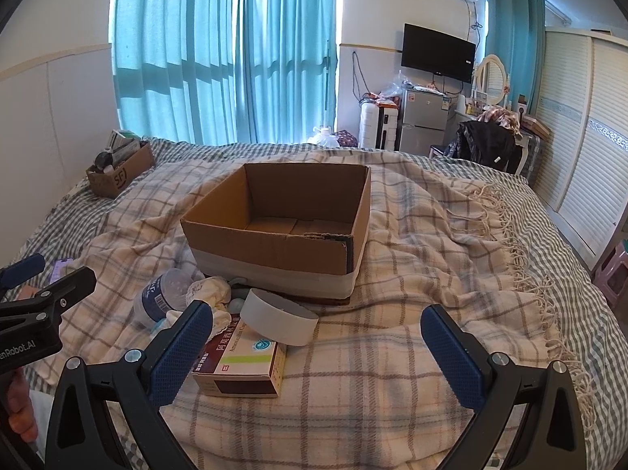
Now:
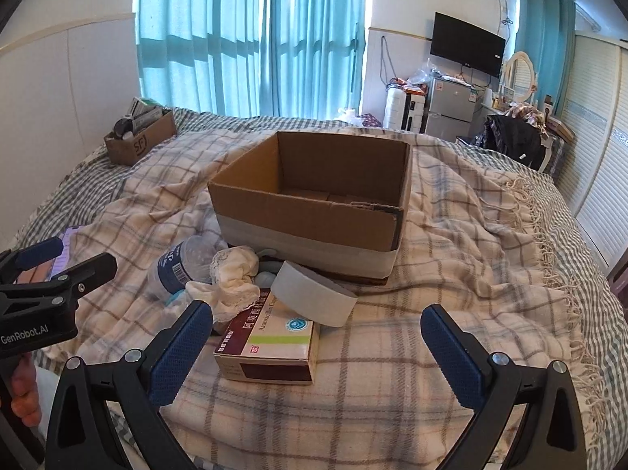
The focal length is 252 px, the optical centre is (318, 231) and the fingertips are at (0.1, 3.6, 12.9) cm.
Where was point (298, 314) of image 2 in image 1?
[263, 336]
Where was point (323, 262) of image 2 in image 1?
[288, 287]
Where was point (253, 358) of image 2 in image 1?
[224, 375]
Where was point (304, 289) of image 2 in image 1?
[266, 315]
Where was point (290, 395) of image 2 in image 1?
[259, 407]
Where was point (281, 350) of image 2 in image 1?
[248, 367]
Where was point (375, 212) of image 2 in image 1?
[327, 241]
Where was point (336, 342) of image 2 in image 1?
[300, 359]
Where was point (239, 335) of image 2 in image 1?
[213, 357]
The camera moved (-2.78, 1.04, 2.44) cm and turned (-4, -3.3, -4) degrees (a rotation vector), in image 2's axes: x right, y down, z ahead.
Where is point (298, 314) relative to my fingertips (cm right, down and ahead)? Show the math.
In image 1: (263, 336)
Lens distortion: too large to triangulate
Depth ≈ 20.3 cm
Right of the camera ≈ -1.7 cm
Down from the camera ≈ 7.0 cm
From the fingertips = (right, down, depth) - fingertips = (-1.7, 7.0, 20.3) - (0.1, 3.6, 12.9) = (-1.8, 3.4, 7.4) cm
Between the fingers? no
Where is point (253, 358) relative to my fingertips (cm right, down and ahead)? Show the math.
In image 1: (224, 375)
Lens distortion: too large to triangulate
Depth ≈ 15.6 cm
Right of the camera ≈ -4.5 cm
Down from the camera ≈ 8.9 cm
From the fingertips = (right, down, depth) - fingertips = (-4.5, 8.9, 15.6) - (0.1, 3.6, 12.9) = (-4.6, 5.3, 2.7) cm
Between the fingers? no
